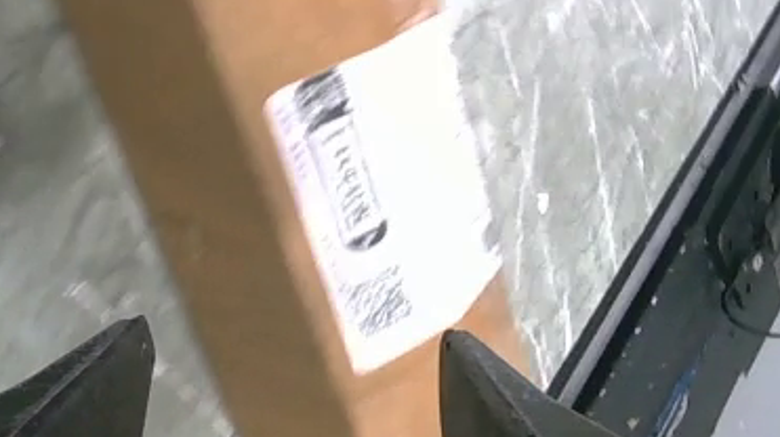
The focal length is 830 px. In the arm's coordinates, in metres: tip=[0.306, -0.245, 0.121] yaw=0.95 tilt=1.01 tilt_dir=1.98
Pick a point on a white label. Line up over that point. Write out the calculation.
White label: pixel (377, 146)
Where the gripper would land: (60, 283)
Gap right in the image ≈ 0.049 m
Gap up in the image ≈ 0.039 m
Image right, in the arm's axes = (cos(yaw), sin(yaw)) = (cos(0.95), sin(0.95)) = (0.582, 0.813)
Image up, in the arm's axes = (-sin(yaw), cos(yaw)) = (-0.813, 0.582)
Move = gap right × image right + gap up × image up = 0.049 × (0.582, 0.813) + 0.039 × (-0.813, 0.582) = (-0.003, 0.063) m
Goal = tip + move = (0.306, -0.245) + (-0.003, 0.063) = (0.303, -0.182) m
Length of the move = √((-0.003)² + 0.063²) = 0.063 m
Lined up before the move (within 0.02 m)? 0.063 ≥ 0.02, so no
